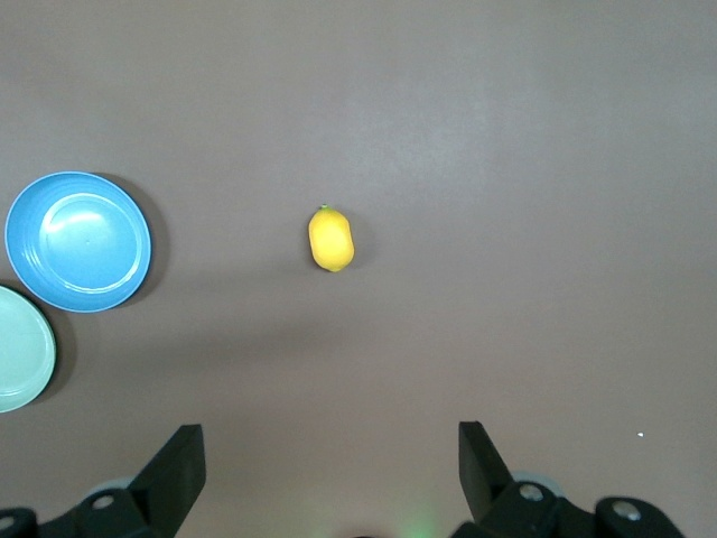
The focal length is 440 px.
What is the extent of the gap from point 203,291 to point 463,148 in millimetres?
431

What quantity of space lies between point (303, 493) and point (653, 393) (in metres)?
0.59

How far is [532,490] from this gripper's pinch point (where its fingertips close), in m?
0.08

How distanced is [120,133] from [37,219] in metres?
0.17

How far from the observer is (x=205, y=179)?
614mm

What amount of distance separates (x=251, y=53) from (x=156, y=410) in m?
0.55

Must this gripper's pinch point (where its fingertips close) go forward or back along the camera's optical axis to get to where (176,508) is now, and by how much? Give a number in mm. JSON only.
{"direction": "back", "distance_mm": 37}

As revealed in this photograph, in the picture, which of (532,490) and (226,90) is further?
(226,90)

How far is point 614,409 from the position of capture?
0.69m

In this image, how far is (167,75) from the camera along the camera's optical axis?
0.59 meters

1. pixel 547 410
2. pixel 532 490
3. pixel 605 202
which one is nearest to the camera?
pixel 532 490

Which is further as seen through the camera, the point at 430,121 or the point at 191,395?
the point at 191,395

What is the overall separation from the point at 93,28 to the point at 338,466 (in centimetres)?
72.7

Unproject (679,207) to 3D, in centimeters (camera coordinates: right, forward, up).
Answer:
(47.2, 63.7, 9.3)

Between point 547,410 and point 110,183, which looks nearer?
point 110,183

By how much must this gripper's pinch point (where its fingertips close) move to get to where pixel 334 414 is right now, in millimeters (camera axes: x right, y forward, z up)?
(-31, 515, -165)

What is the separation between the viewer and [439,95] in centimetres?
60.2

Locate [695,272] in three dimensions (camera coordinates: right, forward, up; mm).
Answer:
(509, 654, -3)

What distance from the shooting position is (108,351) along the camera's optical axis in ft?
2.14

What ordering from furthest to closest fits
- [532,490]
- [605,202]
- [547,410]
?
1. [547,410]
2. [605,202]
3. [532,490]

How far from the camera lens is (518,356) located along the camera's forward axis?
0.67 meters

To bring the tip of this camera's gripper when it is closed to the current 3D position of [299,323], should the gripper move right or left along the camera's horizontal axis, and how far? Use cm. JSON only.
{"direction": "left", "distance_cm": 8.1}

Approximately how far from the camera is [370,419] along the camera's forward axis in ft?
2.23

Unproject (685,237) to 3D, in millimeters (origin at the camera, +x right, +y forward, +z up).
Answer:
(486, 644, 51)

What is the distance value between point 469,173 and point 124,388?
61.3 centimetres

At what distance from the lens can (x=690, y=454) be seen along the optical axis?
70.6cm

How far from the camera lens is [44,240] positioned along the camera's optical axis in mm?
611
